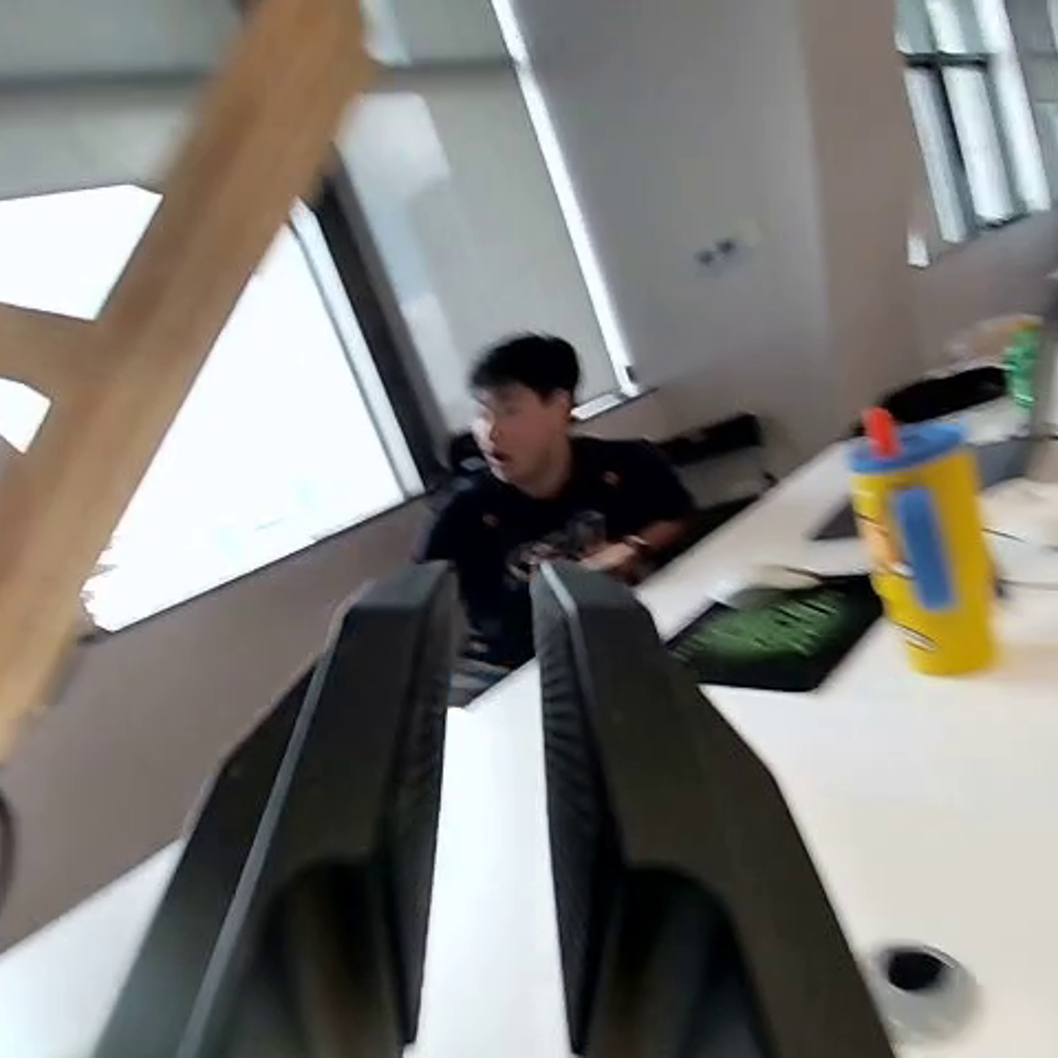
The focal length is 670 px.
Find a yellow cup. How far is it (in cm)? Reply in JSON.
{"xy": [918, 494], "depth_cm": 51.1}
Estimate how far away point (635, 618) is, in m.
0.078
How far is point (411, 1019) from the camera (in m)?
0.070
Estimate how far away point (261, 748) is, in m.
0.066
